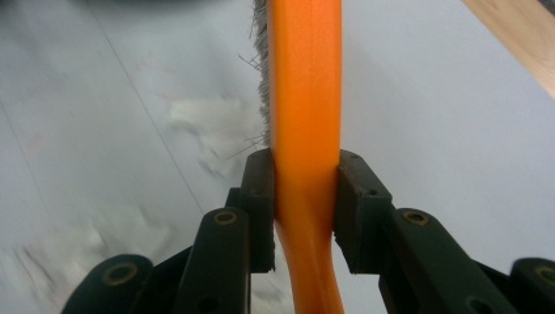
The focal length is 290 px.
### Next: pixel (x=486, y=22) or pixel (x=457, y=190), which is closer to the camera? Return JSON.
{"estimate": "pixel (x=457, y=190)"}

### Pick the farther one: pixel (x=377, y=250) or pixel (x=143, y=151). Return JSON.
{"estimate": "pixel (x=143, y=151)"}

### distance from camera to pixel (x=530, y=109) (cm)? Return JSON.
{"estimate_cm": 24}

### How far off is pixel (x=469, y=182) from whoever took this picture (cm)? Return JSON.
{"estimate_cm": 22}

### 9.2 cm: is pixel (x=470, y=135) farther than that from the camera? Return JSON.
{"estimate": true}

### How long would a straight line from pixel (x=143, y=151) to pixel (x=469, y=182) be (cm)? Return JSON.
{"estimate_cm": 25}

